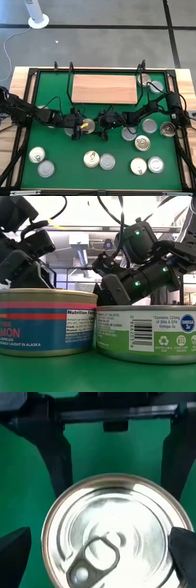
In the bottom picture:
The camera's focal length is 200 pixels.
The Euclidean distance from the gripper fingertips to the can at (115,544) is 0.8 cm.
